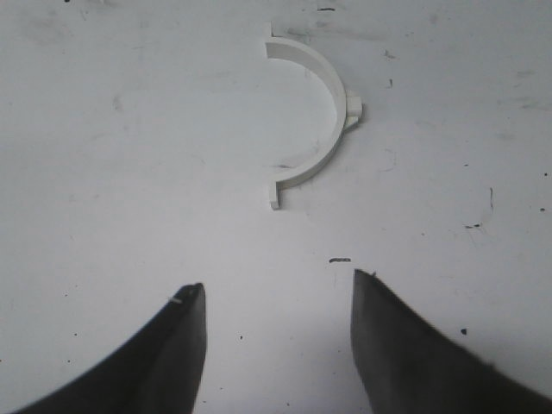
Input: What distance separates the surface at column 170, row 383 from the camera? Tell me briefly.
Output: It's about 8.1 cm away.
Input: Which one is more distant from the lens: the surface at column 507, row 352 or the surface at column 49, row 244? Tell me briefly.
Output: The surface at column 49, row 244 is the farther one.
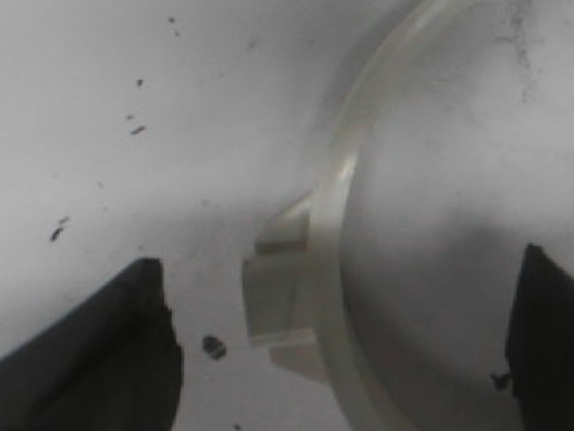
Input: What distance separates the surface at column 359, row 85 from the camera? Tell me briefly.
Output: It's about 14.7 cm away.
